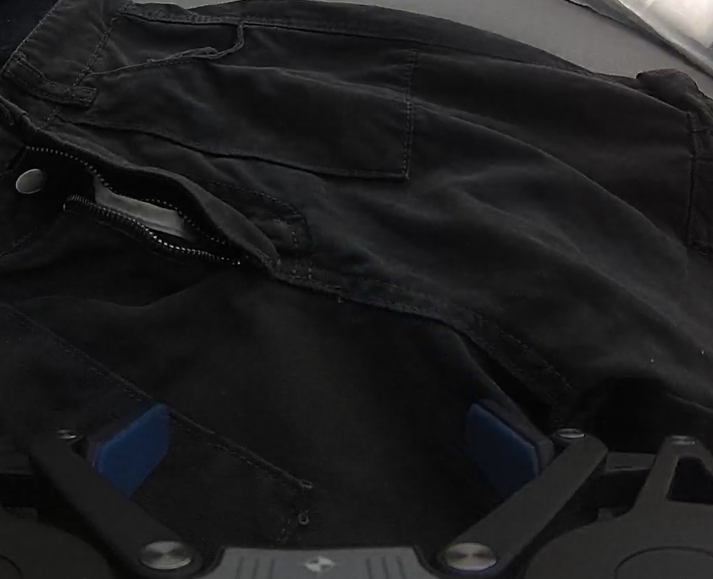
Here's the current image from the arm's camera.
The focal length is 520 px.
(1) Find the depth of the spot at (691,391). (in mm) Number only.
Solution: 150
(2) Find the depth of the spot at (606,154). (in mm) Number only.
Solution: 249
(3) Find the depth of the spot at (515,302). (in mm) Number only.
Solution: 178
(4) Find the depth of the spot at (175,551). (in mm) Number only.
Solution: 61
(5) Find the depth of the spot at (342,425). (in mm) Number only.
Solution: 167
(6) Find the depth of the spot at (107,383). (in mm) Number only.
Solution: 163
